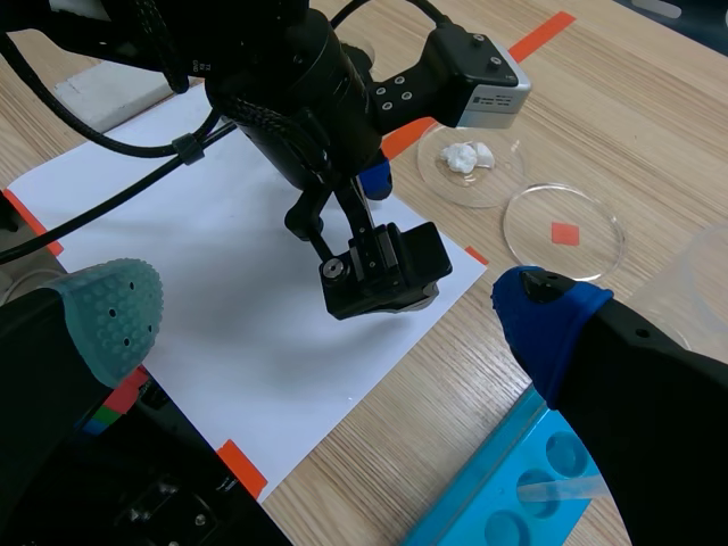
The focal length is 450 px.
distance from camera to the surface at (251, 429)? Use inches. Digits only.
Answer:
10.3
distance from camera to the surface at (152, 38)? Use inches. Digits only.
Answer:
5.1
distance from camera to the surface at (383, 488)? Use inches. Digits only.
Answer:
9.9
distance from camera to the surface at (283, 39)? Use inches. Digits only.
Answer:
6.1
distance from camera to the surface at (331, 168)? Use inches. Digits only.
Answer:
7.9
distance from camera to the surface at (185, 390)? Use inches. Digits only.
Answer:
10.6
